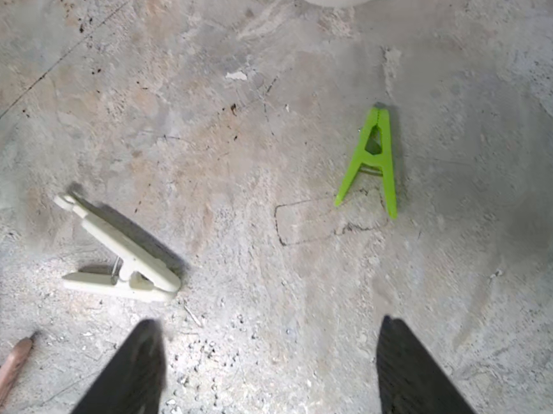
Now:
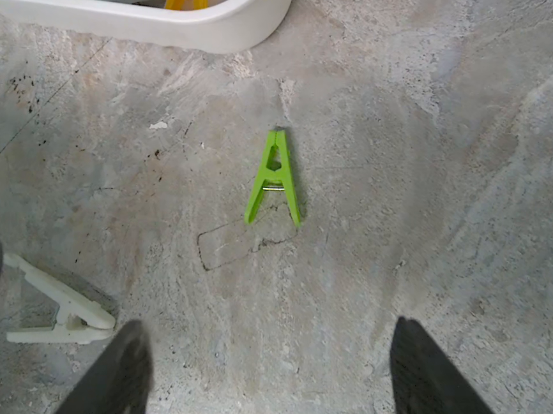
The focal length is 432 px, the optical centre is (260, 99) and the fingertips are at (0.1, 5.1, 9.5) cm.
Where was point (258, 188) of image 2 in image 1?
[354, 170]
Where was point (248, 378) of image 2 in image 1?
[319, 359]
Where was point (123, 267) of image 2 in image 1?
[189, 226]
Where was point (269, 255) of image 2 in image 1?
[353, 241]
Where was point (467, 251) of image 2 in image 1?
out of view
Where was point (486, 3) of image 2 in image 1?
out of view
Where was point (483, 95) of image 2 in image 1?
out of view
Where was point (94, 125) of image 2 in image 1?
[159, 62]
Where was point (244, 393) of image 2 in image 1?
[314, 373]
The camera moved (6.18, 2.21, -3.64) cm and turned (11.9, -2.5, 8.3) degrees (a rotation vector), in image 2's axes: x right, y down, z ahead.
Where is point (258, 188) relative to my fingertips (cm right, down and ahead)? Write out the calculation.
Match in image 1: (354, 170)
Lens distortion: small
With the camera's turn undone = (354, 170) rotated by (-11.9, 2.5, -8.3) degrees = (396, 251)
Shift in x = 396 − 258 = 138 px
Pixels from centre = 396 − 260 = 136 px
Depth = (focal length × move right − pixels from centre × move ahead) / shift = (432 × 6.18 − 136 × (-3.64)) / 138 = (2669.76 − (-495.04)) / 138 = 3164.8 / 138 = 22.9 cm
Right of the camera ≈ -0.1 cm
Down from the camera ≈ 4.4 cm
From the fingertips = (right, down, depth) − fingertips = (-0.1, 4.4, 22.9) − (0.1, 5.1, 9.5) = (-0.2, -0.7, 13.4) cm
Would closing now pinch that exact spot? no
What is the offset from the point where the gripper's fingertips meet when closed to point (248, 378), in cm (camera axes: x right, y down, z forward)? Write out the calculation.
Match in image 1: (319, 359)
Lens distortion: small
With the camera's turn undone = (319, 359) rotated by (-11.9, 2.5, -8.3) degrees = (401, 488)
Shift in x = 401 − 248 = 153 px
Pixels from centre = 401 − 260 = 141 px
Depth = (focal length × move right − pixels from centre × move ahead) / shift = (432 × 6.18 − 141 × (-3.64)) / 153 = (2669.76 − (-513.24)) / 153 = 3183 / 153 = 20.8 cm
Right of the camera ≈ -0.6 cm
Down from the camera ≈ 12.6 cm
From the fingertips = (right, down, depth) − fingertips = (-0.6, 12.6, 20.8) − (0.1, 5.1, 9.5) = (-0.7, 7.5, 11.3) cm
Would closing now pinch that exact spot? no
